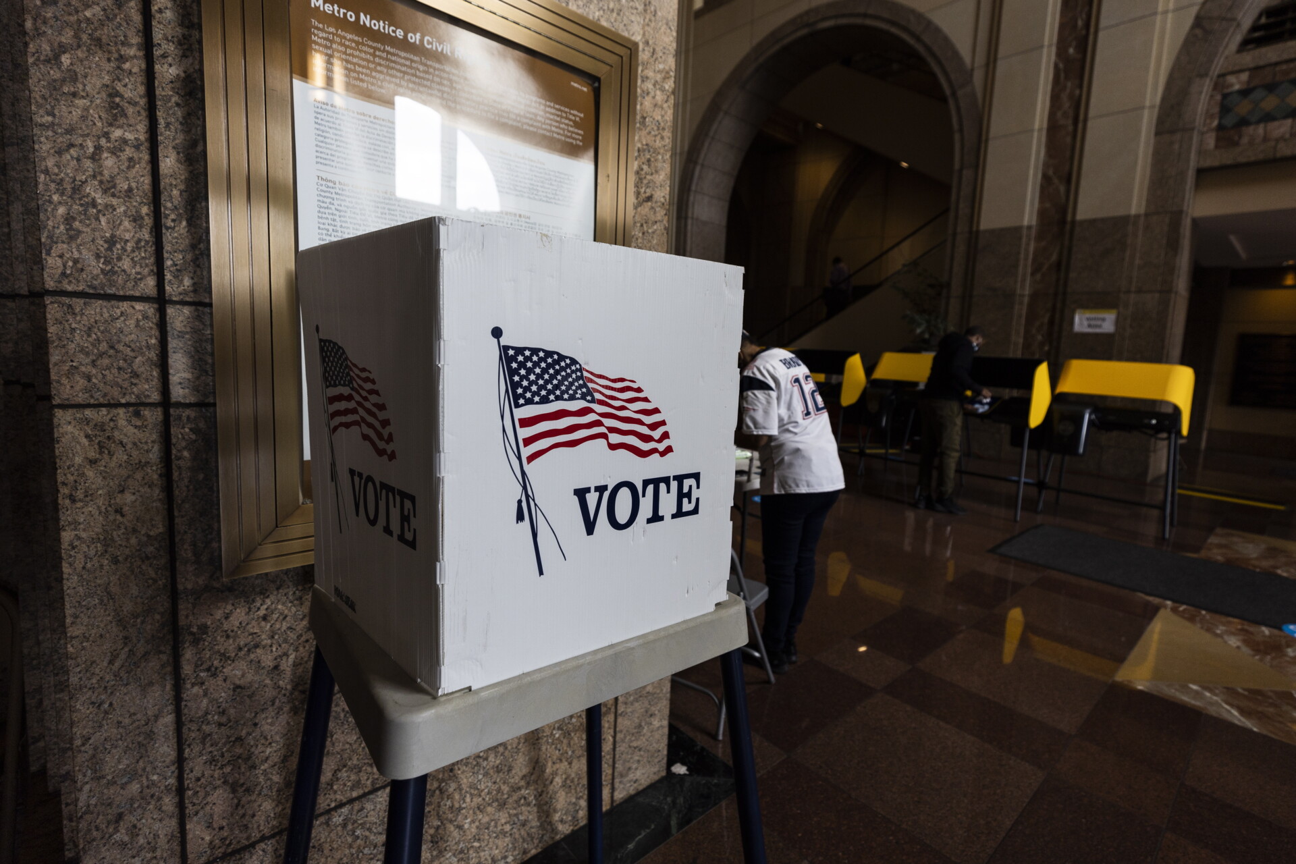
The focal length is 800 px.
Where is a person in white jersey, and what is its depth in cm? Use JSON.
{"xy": [788, 483], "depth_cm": 344.1}
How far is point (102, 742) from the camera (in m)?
1.592
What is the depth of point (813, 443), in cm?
343.7
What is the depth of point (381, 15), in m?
1.776
